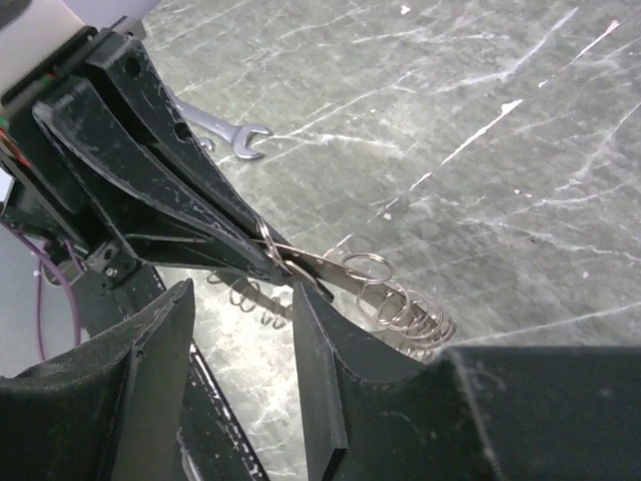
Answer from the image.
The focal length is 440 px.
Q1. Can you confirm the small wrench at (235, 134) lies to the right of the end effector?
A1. No

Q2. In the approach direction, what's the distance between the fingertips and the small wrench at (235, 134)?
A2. 38 centimeters forward.

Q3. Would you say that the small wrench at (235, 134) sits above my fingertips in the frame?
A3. Yes.

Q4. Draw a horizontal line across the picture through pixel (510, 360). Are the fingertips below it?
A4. No.

